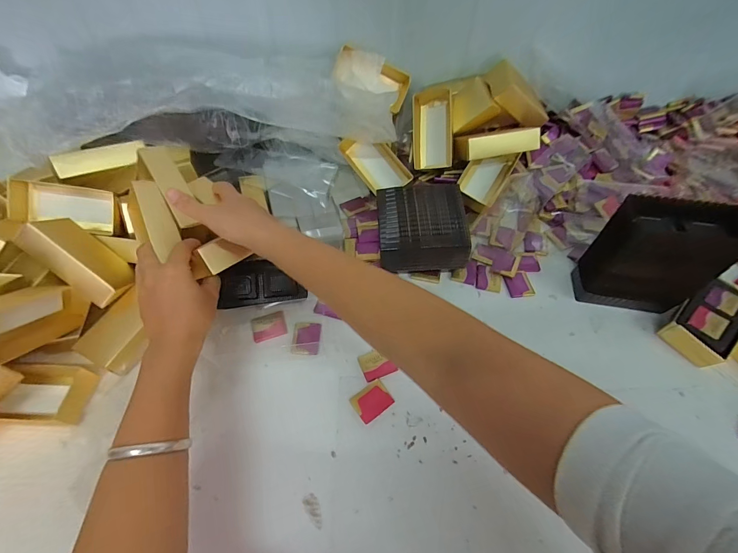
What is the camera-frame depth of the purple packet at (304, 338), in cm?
41.6
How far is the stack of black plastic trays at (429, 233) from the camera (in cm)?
44.9
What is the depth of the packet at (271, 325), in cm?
42.8
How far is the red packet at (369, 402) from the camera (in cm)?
37.5
